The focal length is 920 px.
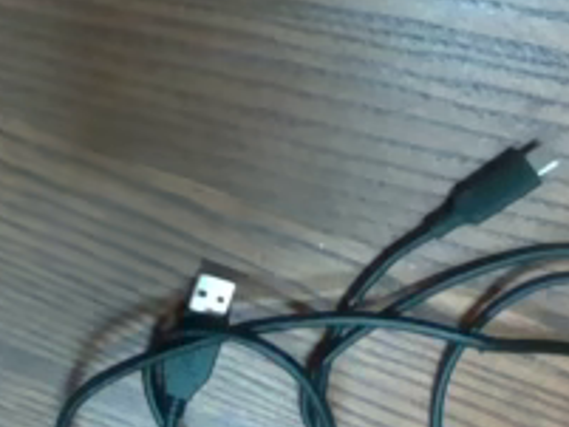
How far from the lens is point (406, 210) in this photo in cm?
28.4

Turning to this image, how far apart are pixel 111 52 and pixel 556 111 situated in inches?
5.13

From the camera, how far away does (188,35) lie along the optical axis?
0.880 feet

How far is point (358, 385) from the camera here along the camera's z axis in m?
0.300

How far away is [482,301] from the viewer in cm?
29.3

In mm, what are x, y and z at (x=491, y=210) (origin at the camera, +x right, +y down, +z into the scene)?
(60, -1, 278)

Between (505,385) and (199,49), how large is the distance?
0.144 m

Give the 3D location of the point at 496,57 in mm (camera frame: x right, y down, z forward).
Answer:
(60, -44, 273)

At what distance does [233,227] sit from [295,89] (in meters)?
0.046

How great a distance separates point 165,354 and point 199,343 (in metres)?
0.011

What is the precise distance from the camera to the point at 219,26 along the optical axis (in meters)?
0.268

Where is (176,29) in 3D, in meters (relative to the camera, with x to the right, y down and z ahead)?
(-0.032, -0.053, 0.268)

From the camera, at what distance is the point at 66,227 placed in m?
0.283

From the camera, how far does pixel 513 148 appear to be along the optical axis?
27.9cm

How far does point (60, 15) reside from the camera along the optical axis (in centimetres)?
26.6

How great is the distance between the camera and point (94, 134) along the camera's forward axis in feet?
0.904
